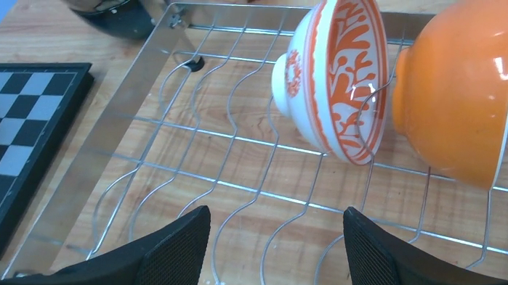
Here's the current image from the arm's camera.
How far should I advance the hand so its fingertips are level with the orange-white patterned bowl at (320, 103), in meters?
About 0.056 m
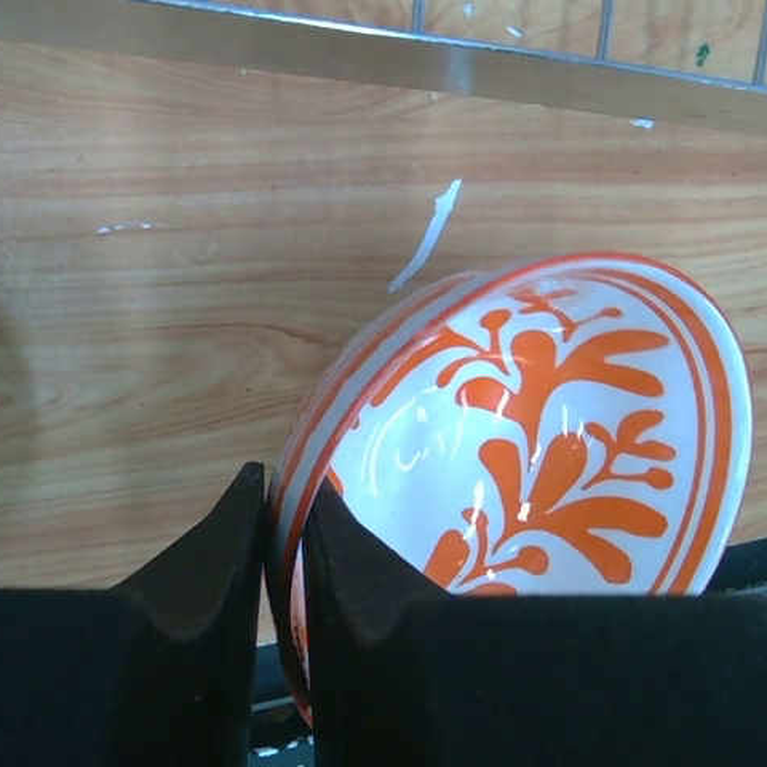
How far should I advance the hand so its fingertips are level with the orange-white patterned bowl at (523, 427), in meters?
About 0.023 m
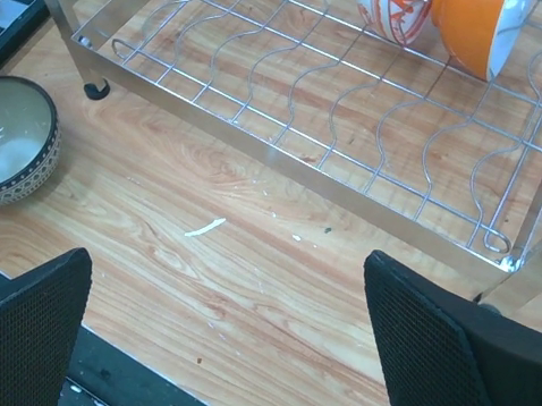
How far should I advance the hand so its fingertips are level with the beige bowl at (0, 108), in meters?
About 0.239 m
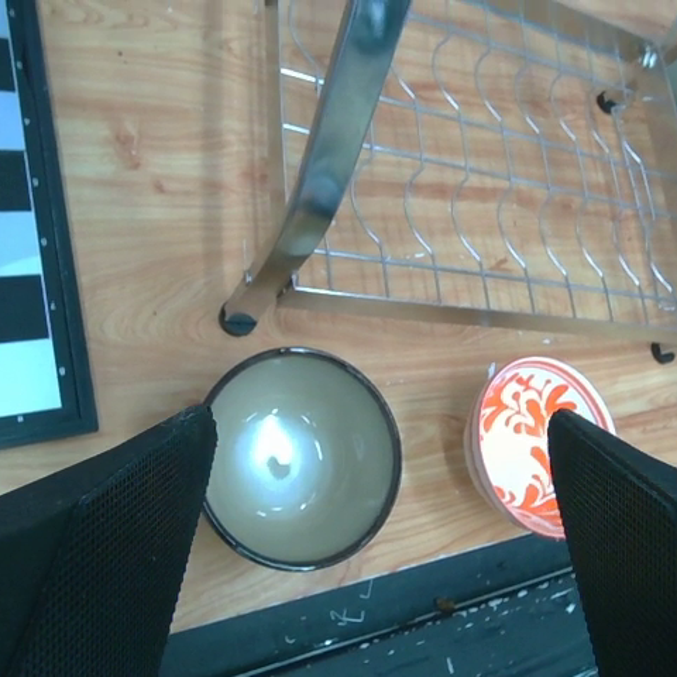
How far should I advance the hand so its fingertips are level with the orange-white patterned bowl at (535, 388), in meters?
About 0.168 m
